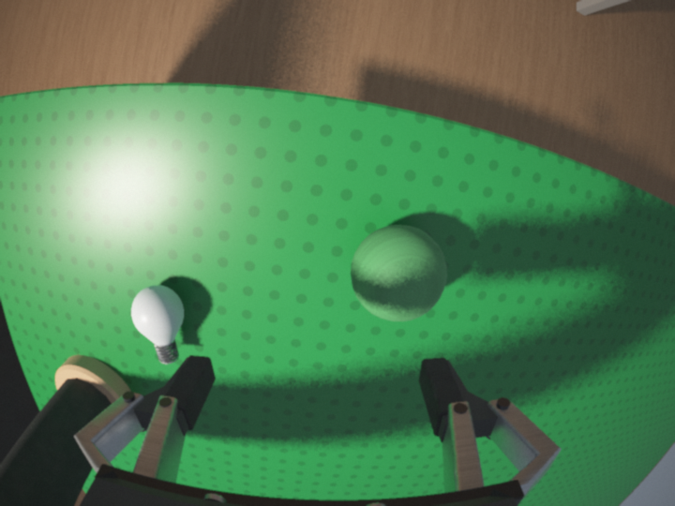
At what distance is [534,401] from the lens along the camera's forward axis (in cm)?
28.3

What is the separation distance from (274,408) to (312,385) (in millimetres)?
43

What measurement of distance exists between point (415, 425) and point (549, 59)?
1.34 meters

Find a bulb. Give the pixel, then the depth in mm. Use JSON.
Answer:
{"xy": [159, 319], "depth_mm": 196}

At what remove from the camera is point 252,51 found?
951mm

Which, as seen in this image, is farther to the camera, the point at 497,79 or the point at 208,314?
the point at 497,79

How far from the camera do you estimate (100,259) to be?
21.7cm

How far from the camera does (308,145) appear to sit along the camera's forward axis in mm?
199

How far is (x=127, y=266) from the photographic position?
0.22 meters

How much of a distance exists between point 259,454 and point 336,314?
0.18 m

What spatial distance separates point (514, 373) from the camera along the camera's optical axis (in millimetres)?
267

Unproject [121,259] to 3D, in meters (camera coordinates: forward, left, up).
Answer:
(0.218, 0.160, -0.004)

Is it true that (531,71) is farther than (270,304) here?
Yes

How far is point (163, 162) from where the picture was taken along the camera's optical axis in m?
0.20

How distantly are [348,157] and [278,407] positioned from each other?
0.678 ft

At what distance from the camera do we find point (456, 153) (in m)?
0.20

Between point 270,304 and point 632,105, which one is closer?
point 270,304

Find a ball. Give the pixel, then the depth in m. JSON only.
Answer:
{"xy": [398, 273], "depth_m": 0.170}

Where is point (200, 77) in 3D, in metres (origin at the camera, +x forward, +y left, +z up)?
(0.968, 0.456, 0.584)
